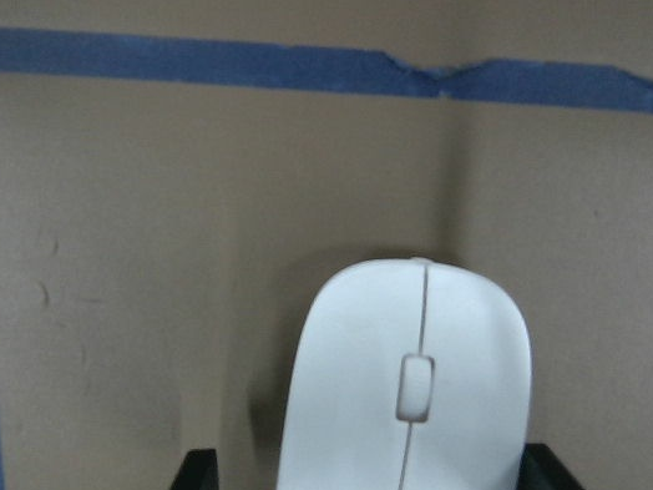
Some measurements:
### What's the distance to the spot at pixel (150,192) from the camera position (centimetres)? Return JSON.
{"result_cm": 14.2}

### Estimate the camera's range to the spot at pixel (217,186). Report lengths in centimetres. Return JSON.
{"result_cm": 14.1}

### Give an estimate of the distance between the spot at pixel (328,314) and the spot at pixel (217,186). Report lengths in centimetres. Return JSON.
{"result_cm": 4.1}

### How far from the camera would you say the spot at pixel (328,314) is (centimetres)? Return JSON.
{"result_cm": 13.4}

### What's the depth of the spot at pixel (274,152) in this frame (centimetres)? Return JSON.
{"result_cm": 13.9}

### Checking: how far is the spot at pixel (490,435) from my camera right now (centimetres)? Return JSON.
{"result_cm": 13.6}

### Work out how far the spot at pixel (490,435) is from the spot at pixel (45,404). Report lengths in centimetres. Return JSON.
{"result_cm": 11.7}

